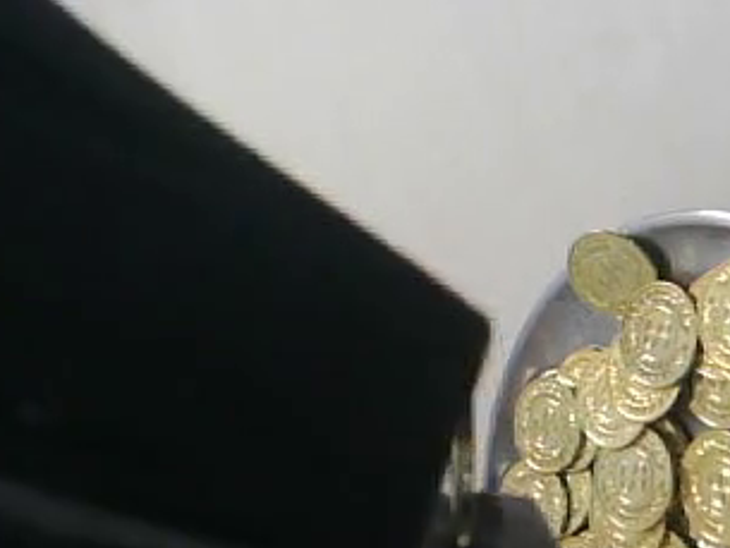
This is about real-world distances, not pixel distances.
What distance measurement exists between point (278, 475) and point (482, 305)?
0.40 meters

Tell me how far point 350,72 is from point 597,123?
0.20 m

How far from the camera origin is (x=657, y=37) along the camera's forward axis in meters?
0.40

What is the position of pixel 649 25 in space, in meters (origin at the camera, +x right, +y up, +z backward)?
(0.099, 0.087, -0.403)

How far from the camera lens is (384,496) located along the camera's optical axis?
89 mm

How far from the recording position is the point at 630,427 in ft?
1.27

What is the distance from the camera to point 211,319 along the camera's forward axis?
81mm

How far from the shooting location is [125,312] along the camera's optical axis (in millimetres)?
80

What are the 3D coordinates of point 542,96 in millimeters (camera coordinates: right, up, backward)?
(69, 69, -454)

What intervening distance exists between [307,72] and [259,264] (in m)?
0.56

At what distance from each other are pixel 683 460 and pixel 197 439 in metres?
0.31

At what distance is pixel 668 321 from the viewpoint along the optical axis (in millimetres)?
373

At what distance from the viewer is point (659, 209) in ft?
1.29

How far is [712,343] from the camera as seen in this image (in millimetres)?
356

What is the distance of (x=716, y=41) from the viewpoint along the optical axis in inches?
14.75

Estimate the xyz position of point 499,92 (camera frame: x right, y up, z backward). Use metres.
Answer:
(0.055, 0.075, -0.479)

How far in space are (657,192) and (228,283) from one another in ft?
1.09
